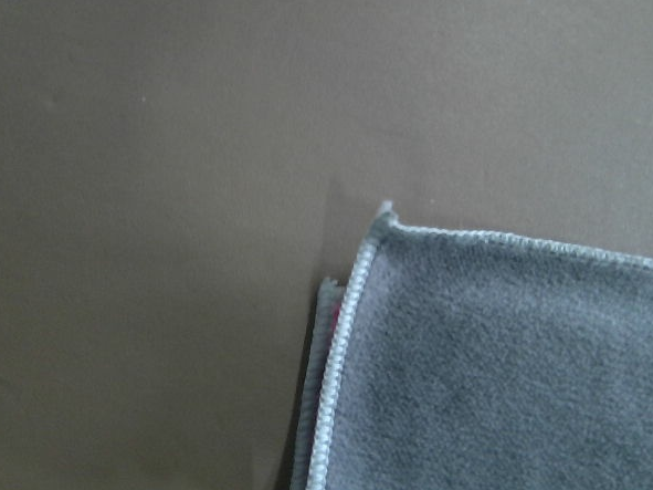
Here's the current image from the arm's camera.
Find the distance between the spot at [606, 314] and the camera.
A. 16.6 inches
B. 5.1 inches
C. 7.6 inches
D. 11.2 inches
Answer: C. 7.6 inches
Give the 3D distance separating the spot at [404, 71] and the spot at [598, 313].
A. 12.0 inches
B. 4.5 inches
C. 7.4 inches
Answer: B. 4.5 inches
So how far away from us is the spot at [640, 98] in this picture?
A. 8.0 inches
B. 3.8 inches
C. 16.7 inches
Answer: A. 8.0 inches
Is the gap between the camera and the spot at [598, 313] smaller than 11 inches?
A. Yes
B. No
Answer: A. Yes
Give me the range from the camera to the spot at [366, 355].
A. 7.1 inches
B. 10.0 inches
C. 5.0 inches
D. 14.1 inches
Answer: A. 7.1 inches
